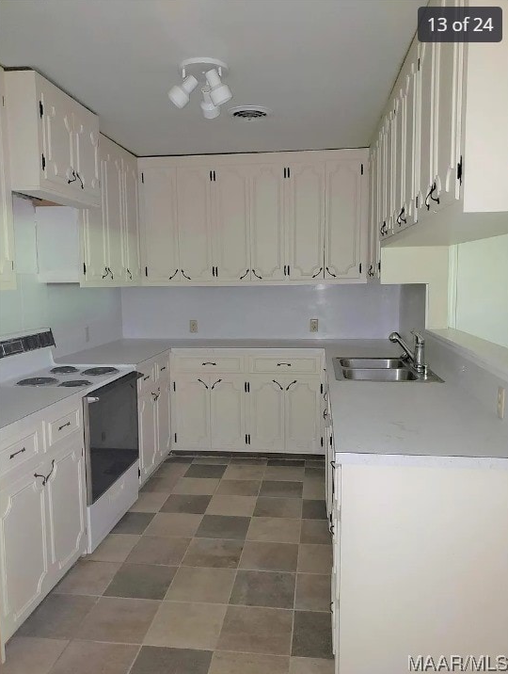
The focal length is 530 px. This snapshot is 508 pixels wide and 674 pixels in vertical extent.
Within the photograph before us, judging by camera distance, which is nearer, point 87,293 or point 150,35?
point 150,35

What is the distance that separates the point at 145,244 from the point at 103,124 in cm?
113

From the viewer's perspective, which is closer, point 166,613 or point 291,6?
point 291,6

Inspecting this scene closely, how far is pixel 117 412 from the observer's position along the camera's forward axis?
292 cm

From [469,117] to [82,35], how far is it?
4.63ft

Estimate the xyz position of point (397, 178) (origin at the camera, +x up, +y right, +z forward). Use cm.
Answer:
(74, 67, 245)

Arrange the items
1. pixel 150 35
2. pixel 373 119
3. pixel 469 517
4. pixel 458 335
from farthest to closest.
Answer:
pixel 373 119 > pixel 458 335 > pixel 150 35 > pixel 469 517

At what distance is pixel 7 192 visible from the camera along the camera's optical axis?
2.15 meters

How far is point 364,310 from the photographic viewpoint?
4.29m

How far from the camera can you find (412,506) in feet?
5.12

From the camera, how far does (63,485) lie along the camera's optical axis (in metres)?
2.36

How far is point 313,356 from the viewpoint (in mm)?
3900

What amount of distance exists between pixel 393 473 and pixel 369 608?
1.40 feet

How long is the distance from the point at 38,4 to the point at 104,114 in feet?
6.03

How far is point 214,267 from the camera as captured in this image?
13.3 feet

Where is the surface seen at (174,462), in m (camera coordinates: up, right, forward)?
(-0.96, -0.61, 4.02)

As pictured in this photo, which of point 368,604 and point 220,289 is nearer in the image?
point 368,604

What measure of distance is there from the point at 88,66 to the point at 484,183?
1.75 metres

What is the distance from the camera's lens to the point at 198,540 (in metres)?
2.83

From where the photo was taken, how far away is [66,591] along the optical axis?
2.38 m

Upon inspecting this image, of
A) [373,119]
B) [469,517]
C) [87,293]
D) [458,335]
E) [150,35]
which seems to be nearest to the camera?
[469,517]

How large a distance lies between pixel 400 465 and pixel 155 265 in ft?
9.79

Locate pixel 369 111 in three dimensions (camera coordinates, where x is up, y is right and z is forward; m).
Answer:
(1.26, 0.64, 2.94)
